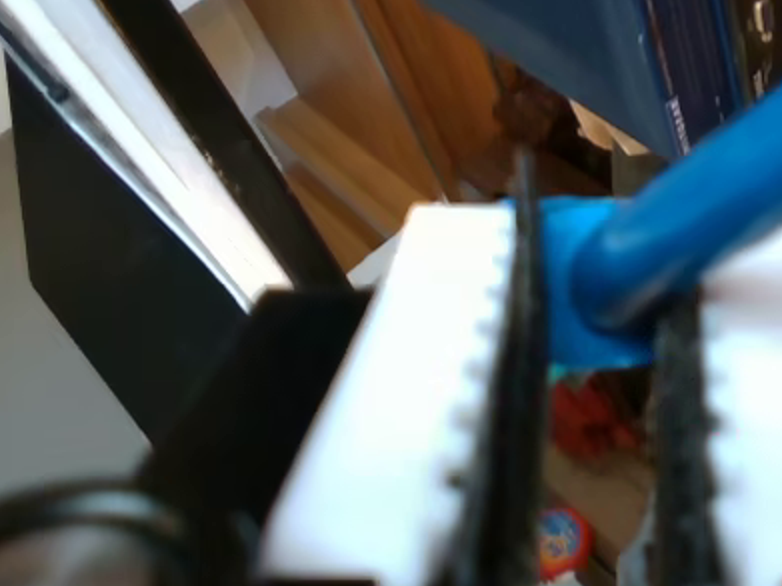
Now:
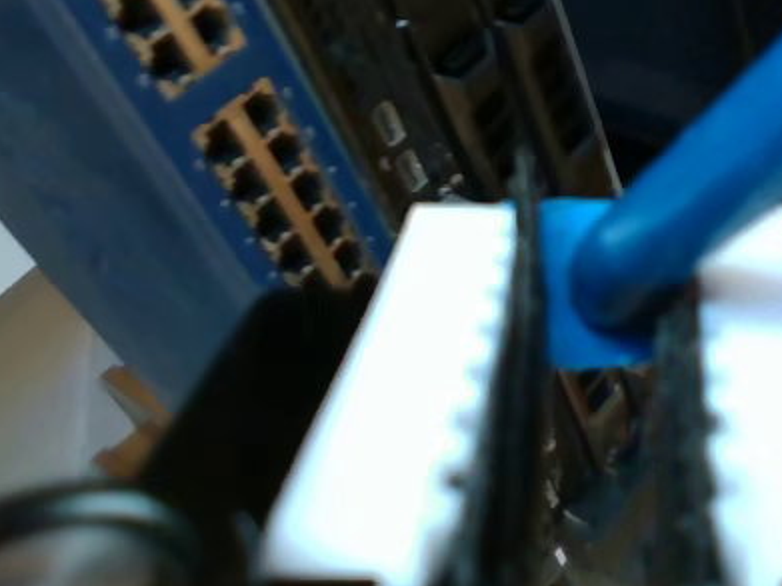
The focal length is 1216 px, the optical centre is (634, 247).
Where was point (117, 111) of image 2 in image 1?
out of view
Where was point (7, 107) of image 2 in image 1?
out of view
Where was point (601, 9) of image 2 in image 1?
out of view
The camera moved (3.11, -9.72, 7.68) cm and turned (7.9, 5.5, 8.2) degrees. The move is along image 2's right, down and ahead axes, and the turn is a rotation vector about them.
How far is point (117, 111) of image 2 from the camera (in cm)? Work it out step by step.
Match in image 1: out of view, so can't triangulate
Estimated depth ≈ 31.1 cm
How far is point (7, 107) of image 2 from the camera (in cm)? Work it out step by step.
Match in image 1: out of view, so can't triangulate
Estimated depth ≈ 37.2 cm
